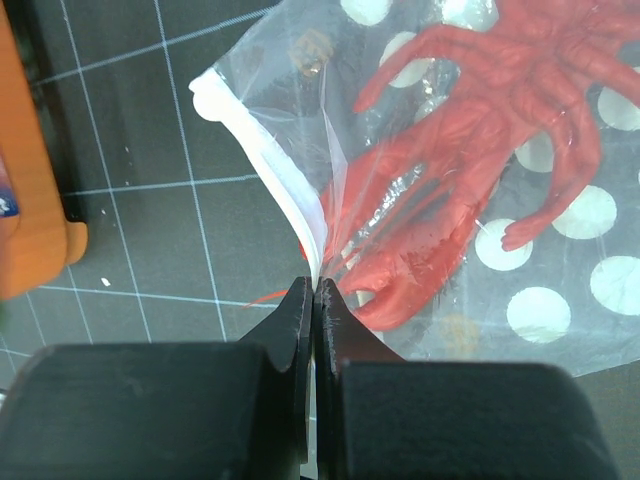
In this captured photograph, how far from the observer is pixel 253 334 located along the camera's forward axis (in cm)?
9.0

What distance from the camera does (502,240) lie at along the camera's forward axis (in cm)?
22.6

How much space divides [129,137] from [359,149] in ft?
0.72

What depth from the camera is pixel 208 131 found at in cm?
30.5

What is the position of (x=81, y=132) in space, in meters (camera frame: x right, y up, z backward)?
(-0.227, 0.101, -0.367)

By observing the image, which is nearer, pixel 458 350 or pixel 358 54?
pixel 358 54

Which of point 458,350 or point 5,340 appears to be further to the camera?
point 5,340

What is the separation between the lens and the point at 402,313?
0.23 meters

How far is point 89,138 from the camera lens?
14.36 inches

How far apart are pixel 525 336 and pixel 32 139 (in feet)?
1.35

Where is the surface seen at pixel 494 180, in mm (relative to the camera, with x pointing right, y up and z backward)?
(96, 33, -217)

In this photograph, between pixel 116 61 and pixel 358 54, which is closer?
pixel 358 54

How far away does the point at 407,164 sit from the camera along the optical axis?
0.23 metres

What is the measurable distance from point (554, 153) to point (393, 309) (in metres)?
0.12

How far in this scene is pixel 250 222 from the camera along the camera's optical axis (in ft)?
1.03

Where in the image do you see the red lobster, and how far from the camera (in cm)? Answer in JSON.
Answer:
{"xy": [480, 150], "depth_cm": 21.6}

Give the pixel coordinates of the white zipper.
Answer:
(262, 150)

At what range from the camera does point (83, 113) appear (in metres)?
0.36

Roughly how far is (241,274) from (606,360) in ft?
0.86
